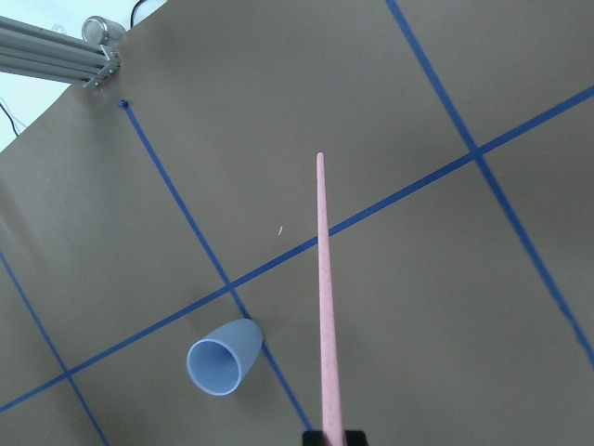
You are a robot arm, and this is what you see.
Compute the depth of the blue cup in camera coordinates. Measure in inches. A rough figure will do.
25
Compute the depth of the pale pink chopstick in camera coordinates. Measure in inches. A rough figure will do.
6
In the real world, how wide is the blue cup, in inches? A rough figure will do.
3
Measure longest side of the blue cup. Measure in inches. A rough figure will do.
5
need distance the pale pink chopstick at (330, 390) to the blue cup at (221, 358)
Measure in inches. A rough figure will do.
20
